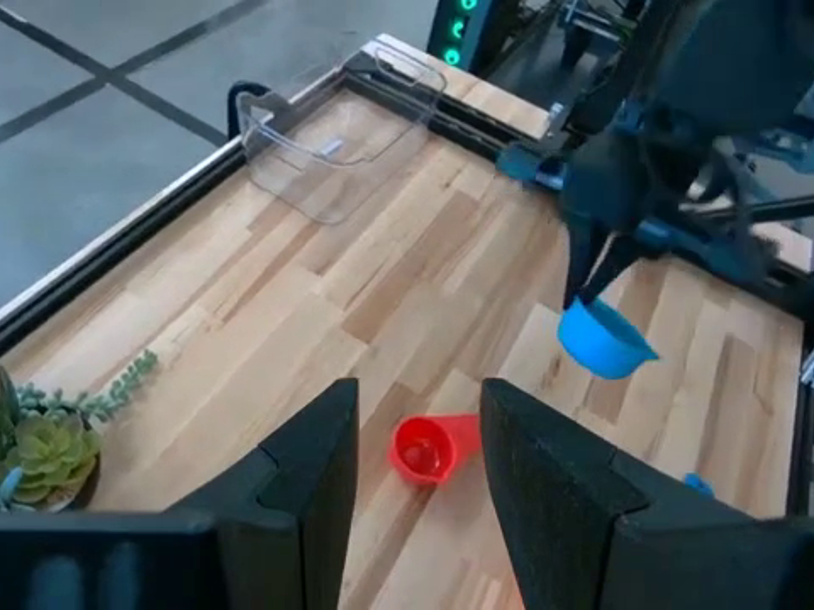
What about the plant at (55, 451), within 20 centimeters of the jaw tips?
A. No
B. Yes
A. No
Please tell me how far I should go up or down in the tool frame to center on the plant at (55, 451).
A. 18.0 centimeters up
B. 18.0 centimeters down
B. 18.0 centimeters down
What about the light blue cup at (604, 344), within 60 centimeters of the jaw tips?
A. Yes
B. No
A. Yes
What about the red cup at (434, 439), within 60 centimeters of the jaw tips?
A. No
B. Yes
B. Yes
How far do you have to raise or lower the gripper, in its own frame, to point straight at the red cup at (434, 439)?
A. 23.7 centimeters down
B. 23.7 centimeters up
A. 23.7 centimeters down
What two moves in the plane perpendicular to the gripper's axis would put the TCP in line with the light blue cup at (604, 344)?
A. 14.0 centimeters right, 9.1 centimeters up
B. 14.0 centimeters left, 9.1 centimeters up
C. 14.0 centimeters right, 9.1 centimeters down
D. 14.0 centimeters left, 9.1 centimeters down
C. 14.0 centimeters right, 9.1 centimeters down
